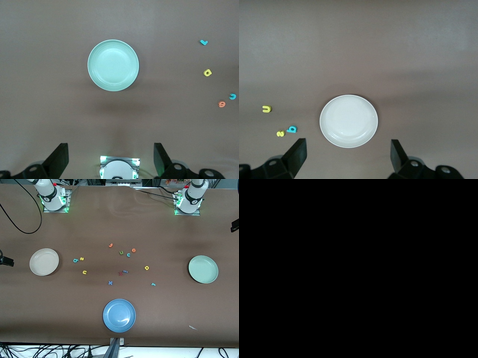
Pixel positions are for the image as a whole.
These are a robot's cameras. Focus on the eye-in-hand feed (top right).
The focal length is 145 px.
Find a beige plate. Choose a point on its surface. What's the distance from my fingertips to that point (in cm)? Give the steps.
Where the fingertips would meet: at (349, 142), depth ≈ 16.4 cm
Beige plate: at (349, 120), depth ≈ 51.4 cm
Ahead = object depth − fingertip depth = 51.4 − 16.4 = 35.0 cm
Right of the fingertips ≈ -2.6 cm
Down from the fingertips ≈ 5.0 cm
Distance = √(ahead² + right² + down²) = √(35.0² + (-2.6)² + 5.0²) = 35.5 cm
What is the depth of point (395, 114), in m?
0.519
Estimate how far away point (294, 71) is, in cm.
46.7
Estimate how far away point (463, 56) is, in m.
0.481
